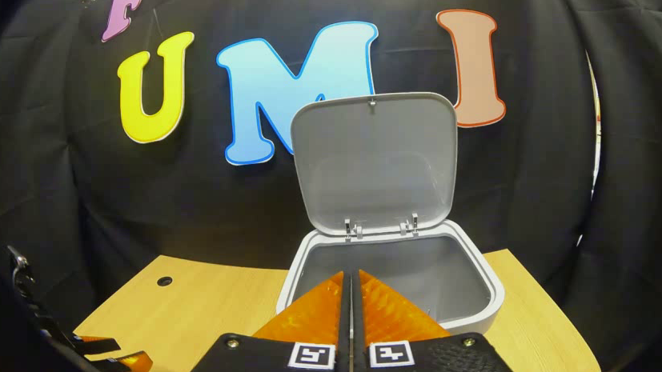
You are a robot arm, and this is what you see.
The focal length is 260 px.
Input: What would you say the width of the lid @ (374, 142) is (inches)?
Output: 7.7
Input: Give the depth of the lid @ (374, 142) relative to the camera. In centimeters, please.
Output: 29.3
